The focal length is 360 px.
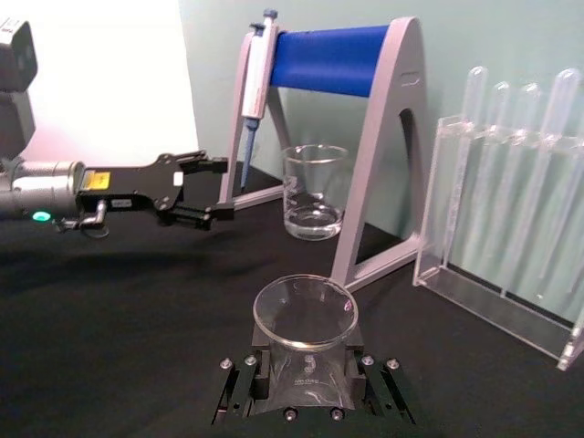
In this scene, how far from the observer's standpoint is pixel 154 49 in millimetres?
921

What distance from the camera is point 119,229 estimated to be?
1.784 feet

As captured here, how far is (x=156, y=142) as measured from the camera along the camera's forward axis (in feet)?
3.34

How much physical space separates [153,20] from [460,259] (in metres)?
0.90

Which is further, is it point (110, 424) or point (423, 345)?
point (423, 345)

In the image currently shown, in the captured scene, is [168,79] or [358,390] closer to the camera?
[358,390]

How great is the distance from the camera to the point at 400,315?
14.22 inches

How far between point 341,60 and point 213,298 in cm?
29.2

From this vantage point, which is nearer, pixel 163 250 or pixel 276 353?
pixel 276 353

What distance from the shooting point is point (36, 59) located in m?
0.28

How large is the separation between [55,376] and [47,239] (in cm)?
28.5

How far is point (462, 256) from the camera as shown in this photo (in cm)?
42.9

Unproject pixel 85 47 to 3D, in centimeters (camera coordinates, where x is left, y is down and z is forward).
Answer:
(48.5, -40.7, 84.3)

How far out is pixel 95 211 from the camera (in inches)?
13.82

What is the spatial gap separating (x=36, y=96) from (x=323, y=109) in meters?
0.71

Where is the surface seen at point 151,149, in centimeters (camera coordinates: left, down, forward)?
(39.2, -19.9, 101.8)

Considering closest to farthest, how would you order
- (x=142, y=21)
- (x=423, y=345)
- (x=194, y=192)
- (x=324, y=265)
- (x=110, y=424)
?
(x=110, y=424)
(x=423, y=345)
(x=324, y=265)
(x=194, y=192)
(x=142, y=21)

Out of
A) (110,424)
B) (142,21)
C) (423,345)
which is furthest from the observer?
(142,21)

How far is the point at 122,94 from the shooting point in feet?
3.03

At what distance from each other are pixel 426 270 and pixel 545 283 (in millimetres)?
113

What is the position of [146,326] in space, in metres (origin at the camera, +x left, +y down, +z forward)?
(0.142, 0.106, 0.355)

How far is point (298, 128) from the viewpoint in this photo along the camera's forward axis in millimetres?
633

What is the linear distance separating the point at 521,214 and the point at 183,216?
335mm
